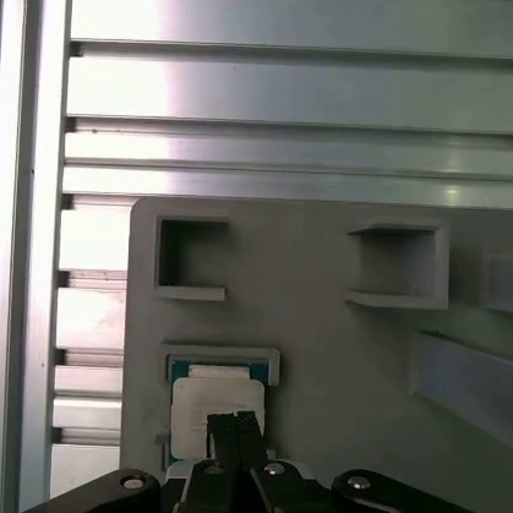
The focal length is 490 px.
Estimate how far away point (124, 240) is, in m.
0.25
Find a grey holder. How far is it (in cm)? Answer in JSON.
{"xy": [404, 251], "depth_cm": 23.5}
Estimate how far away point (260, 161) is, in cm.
25.2
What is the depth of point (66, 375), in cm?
24.9
